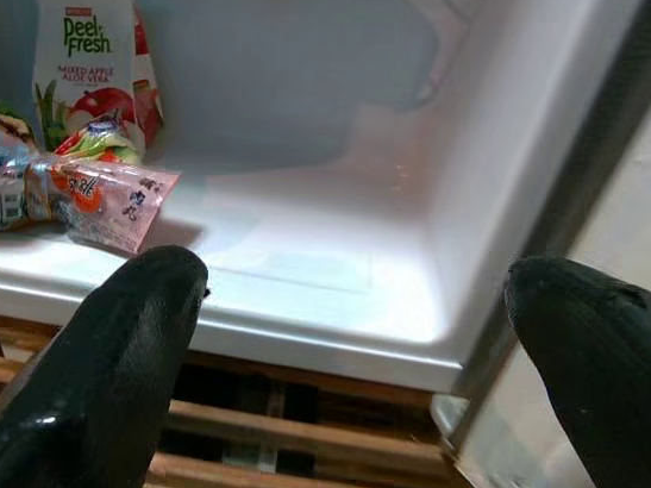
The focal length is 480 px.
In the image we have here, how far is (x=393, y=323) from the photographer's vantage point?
0.836 ft

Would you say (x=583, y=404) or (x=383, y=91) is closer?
(x=583, y=404)

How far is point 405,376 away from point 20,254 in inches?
8.52

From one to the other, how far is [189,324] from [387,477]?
18.3cm

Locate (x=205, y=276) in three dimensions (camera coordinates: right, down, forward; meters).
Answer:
(-0.026, 0.007, 0.104)

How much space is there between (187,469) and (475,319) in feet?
0.49

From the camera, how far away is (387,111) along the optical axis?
1.253 ft

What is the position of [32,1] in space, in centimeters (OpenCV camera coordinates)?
(-21.1, -17.4, 33.4)

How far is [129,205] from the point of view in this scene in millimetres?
254

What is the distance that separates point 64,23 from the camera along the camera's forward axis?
31.3 centimetres

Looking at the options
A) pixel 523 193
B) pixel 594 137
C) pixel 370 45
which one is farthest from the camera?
pixel 370 45

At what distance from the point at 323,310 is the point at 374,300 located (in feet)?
0.10

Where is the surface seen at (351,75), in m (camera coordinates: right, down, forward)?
(0.020, -0.132, 0.370)

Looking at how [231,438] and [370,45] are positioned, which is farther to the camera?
[370,45]

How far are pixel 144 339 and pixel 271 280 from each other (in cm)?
20.0

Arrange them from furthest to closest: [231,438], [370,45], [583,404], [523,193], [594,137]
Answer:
[370,45], [231,438], [523,193], [594,137], [583,404]

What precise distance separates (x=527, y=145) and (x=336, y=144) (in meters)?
0.22

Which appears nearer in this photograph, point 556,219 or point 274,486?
point 556,219

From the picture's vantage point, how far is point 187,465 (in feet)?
0.71

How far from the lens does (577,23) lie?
161 millimetres

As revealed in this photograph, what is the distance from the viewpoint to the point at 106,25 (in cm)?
31.4

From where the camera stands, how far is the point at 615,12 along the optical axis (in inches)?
6.10

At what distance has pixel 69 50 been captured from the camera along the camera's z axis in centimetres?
31.6
